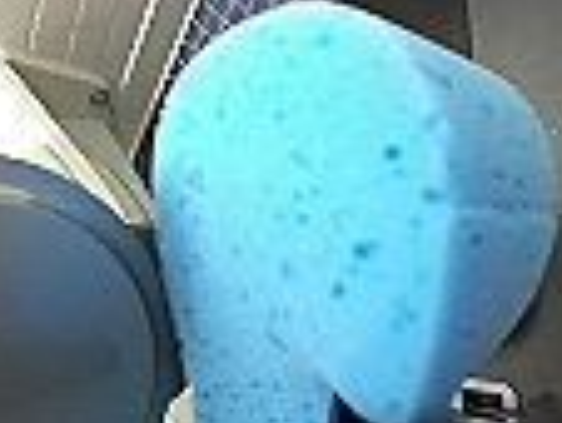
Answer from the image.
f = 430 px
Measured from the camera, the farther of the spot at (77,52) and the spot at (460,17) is the spot at (77,52).
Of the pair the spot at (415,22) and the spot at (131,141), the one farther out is the spot at (131,141).
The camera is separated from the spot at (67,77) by 101 cm.
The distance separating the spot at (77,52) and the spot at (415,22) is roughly 91 cm.
